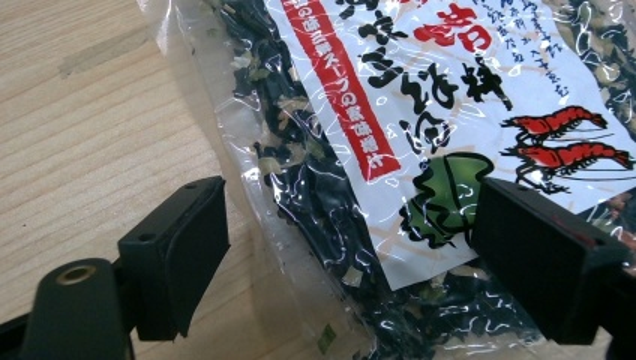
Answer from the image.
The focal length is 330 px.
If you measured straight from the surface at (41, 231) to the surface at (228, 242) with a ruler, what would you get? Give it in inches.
About 2.6 inches.
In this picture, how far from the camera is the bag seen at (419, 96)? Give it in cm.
About 11.1 centimetres.
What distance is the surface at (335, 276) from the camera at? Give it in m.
About 0.097 metres.
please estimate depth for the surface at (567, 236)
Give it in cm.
About 6.4 centimetres.
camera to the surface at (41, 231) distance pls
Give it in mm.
About 112 millimetres.
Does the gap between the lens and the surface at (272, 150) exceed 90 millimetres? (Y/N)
Y.
